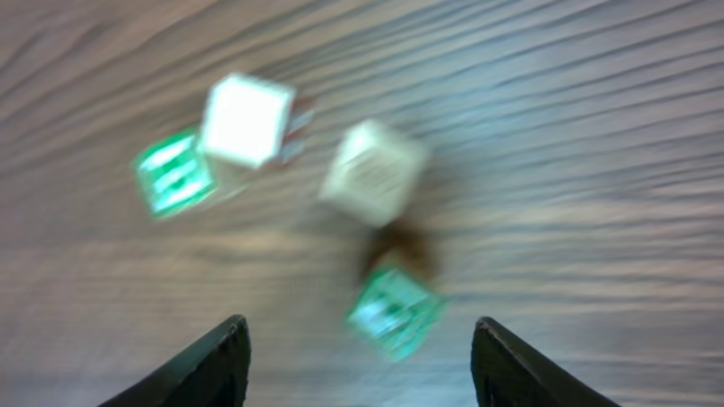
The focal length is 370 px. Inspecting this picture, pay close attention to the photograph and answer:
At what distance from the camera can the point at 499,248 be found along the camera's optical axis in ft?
0.540

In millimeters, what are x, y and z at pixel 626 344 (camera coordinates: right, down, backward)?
(116, 62, -158)

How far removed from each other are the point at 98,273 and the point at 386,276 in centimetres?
16.9

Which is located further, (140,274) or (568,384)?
(140,274)

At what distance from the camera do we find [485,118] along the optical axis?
16.1cm

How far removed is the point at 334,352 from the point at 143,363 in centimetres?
11.2

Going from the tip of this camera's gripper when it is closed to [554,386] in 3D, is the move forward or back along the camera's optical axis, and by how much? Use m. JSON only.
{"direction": "back", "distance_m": 0.035}

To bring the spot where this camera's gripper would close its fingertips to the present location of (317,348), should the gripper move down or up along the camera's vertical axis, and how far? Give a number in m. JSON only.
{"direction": "down", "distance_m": 0.039}

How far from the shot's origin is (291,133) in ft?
0.584

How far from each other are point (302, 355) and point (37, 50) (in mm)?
221

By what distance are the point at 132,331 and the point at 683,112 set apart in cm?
28.6

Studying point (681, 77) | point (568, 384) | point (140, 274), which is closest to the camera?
point (568, 384)

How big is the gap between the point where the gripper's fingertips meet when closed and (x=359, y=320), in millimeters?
54

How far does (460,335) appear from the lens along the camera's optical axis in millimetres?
171

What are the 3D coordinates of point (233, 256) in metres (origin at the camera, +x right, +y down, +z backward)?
(-0.064, 0.028, -0.189)

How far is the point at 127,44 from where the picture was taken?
0.191m

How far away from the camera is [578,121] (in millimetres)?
155

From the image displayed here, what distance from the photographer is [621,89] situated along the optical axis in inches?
5.93

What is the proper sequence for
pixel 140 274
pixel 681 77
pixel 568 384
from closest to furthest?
1. pixel 568 384
2. pixel 681 77
3. pixel 140 274

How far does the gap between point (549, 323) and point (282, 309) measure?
126 mm

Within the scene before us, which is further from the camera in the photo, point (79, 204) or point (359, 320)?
point (79, 204)

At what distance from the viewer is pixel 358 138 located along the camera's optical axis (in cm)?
14.1

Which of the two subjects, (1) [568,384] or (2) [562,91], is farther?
(2) [562,91]

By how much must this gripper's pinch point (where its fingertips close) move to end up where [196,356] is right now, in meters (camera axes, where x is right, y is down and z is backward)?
(-0.031, -0.005, 0.025)

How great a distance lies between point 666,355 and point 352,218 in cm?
14.8

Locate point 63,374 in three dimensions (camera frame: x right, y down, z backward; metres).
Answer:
(-0.174, 0.102, -0.215)

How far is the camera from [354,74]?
0.170 metres
